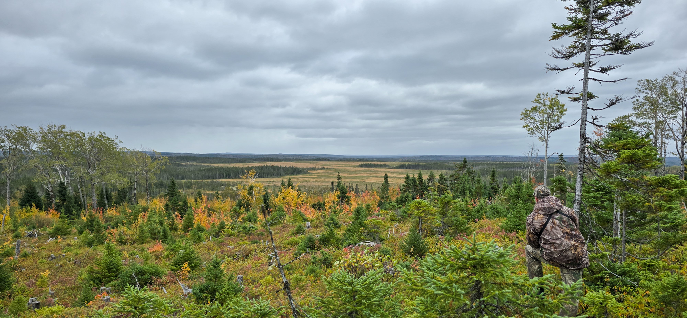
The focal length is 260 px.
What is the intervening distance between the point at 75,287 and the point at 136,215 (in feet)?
60.4

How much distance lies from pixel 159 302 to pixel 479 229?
17347 millimetres

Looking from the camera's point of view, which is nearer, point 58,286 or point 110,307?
point 110,307

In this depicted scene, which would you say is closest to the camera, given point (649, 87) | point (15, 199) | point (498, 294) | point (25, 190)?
point (498, 294)

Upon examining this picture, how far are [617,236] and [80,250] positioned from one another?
27330mm

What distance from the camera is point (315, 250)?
14766 millimetres

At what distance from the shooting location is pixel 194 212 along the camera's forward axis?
34.9 meters

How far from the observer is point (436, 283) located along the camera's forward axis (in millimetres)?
2887

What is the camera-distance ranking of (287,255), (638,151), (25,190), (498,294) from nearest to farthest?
(498,294) < (638,151) < (287,255) < (25,190)

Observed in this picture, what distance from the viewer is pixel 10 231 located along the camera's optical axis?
867 inches

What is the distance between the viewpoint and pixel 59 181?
3406cm

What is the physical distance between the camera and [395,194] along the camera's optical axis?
6041cm

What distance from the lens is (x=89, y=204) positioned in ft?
140

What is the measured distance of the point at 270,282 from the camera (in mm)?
10219

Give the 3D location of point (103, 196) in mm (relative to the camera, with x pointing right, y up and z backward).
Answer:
(-46648, -7236, -49594)

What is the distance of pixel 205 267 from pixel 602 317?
47.1 ft

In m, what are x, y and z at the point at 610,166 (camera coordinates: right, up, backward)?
(7.16, -0.20, -6.84)

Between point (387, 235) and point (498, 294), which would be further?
point (387, 235)

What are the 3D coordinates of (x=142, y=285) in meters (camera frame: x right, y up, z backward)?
(-8.47, -5.34, -10.78)

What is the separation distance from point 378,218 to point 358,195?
4841 cm

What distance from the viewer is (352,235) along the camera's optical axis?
1527cm

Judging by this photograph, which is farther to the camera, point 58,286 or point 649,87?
point 649,87

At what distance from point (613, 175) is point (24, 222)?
4241 cm
